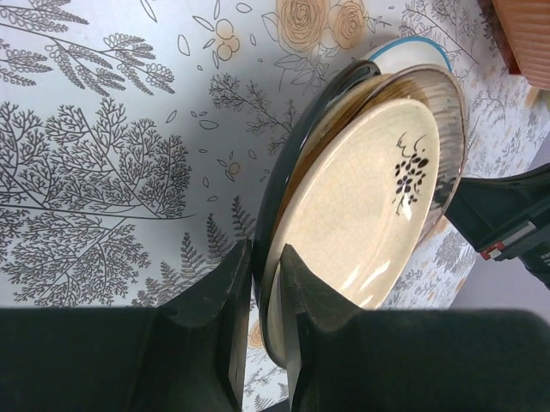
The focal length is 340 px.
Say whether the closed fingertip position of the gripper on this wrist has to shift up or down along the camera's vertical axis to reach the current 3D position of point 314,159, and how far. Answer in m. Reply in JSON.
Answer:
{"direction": "up", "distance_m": 0.036}

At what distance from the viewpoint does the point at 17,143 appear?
12.4cm

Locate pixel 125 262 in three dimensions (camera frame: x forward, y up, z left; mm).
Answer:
(175, -28, 75)

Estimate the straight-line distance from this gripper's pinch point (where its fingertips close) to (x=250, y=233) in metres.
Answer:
0.078

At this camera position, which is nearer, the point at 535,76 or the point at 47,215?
the point at 47,215

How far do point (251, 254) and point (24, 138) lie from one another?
0.314 ft

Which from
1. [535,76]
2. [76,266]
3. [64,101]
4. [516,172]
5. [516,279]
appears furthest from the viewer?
[516,279]

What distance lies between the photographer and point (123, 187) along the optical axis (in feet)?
0.517

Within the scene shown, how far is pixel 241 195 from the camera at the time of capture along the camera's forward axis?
20.8cm

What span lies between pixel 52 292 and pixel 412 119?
0.196m

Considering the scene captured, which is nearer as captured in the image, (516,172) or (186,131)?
(186,131)

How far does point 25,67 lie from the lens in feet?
0.383

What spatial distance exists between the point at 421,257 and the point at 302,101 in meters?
0.363

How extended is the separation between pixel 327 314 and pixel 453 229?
1.752 ft

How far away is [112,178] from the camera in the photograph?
0.152m

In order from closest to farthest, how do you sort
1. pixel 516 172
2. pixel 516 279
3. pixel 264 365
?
pixel 264 365, pixel 516 172, pixel 516 279

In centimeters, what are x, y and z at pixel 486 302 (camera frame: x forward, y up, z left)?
(74.6, -20.9, -48.9)

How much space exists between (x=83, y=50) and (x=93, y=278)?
4.12 inches

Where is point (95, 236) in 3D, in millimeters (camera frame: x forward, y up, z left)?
(159, -13, 82)

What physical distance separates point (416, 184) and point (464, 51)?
0.616ft

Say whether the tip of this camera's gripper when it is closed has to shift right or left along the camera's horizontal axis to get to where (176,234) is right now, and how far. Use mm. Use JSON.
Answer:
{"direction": "left", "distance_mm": 50}

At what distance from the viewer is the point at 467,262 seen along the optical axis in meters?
0.685

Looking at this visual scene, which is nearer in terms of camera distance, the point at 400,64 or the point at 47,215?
the point at 47,215

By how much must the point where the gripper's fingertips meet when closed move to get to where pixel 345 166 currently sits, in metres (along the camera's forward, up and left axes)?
(0.016, 0.039, -0.039)

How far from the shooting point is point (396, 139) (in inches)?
7.11

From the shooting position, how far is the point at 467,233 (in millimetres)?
316

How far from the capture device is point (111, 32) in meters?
0.129
